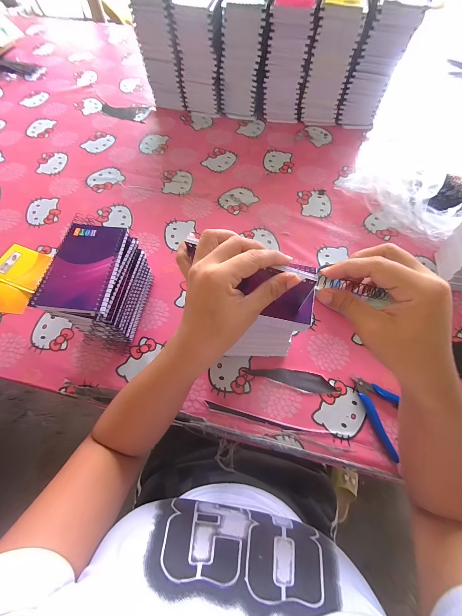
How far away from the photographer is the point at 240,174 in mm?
600

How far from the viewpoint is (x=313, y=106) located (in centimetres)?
64.2

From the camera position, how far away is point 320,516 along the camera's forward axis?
1.365ft

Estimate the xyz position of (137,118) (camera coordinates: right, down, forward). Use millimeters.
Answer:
(-259, -522, 688)

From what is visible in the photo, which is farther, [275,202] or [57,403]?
[57,403]

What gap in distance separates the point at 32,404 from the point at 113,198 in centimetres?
118.6

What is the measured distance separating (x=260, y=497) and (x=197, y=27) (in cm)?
89.2

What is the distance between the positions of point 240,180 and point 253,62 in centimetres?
27.3

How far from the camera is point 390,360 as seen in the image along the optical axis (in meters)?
0.196

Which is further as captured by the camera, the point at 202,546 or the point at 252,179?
the point at 252,179

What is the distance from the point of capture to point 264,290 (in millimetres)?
221

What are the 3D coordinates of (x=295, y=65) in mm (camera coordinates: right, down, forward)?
(148, -559, 574)

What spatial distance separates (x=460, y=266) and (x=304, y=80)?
0.546 metres

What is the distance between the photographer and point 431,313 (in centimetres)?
17.3

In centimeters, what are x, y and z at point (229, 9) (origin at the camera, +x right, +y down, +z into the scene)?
(-0.2, -61.1, 51.0)

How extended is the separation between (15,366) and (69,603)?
37.3cm

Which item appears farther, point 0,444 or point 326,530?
point 0,444

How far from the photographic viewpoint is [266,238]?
1.702 ft

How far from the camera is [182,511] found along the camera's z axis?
230 mm

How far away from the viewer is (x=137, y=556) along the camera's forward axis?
0.185m

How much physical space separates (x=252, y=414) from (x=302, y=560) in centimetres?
18.8

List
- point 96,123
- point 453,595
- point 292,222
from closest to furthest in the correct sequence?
point 453,595
point 292,222
point 96,123

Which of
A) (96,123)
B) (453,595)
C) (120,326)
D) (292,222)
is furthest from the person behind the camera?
(96,123)
